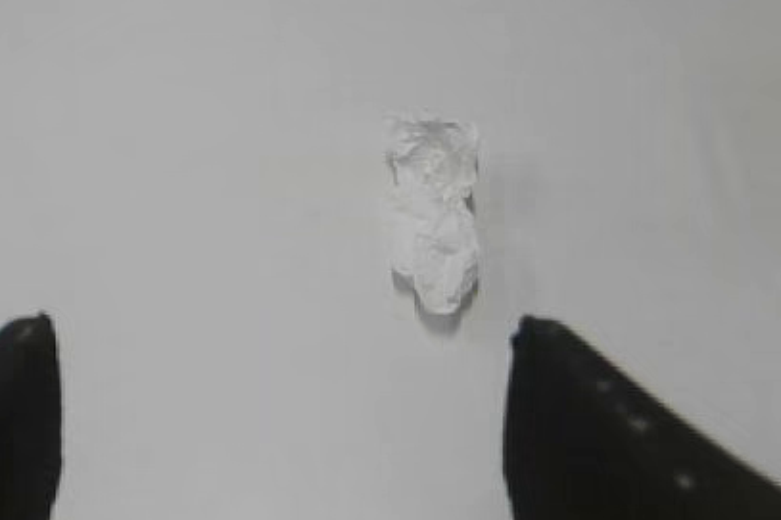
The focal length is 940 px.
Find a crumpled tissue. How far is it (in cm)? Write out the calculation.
Position in the image: (434, 210)
Edges: (431, 119), (434, 316)
Span in pixels = √((434 − 431)² + (316 − 119)²) = 197 px
Real span ≈ 9.1 cm
Depth = focal length × real span / span in pixels = 940 × 9.1 / 197 = 43.4 cm
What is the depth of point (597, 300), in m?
0.408
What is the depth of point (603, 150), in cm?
46.7
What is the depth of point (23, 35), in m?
0.533
